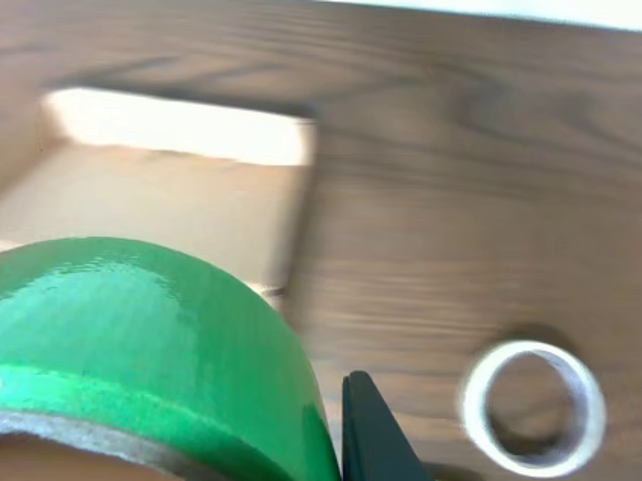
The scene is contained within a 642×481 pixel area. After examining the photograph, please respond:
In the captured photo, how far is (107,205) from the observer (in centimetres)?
32.7

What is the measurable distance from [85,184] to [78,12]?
176mm

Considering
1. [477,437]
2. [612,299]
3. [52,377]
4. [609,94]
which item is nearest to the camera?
[52,377]

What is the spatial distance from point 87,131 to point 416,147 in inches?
10.51

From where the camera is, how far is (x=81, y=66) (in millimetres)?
407

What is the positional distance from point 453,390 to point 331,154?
205mm

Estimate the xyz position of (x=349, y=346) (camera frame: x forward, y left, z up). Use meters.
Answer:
(0.373, -0.022, -0.080)

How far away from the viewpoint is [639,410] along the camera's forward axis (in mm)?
368

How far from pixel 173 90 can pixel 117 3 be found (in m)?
0.096

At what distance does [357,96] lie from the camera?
0.405 m

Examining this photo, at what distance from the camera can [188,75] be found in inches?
16.00

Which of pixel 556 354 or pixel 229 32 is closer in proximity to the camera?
pixel 556 354

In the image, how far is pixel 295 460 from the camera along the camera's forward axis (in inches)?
2.55

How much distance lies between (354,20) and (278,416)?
0.406 m

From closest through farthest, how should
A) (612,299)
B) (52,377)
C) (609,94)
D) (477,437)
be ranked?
(52,377) < (477,437) < (612,299) < (609,94)

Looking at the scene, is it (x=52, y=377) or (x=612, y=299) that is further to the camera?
(x=612, y=299)

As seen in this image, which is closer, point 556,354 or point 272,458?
point 272,458

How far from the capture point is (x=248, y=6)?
16.41 inches

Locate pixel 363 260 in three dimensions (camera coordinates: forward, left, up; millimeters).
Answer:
(384, -33, -15)

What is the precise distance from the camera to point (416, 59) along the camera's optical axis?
0.410 meters

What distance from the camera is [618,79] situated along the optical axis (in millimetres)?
409

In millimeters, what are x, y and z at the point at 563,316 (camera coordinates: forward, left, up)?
(378, -186, -58)

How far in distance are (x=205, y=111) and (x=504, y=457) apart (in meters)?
0.335
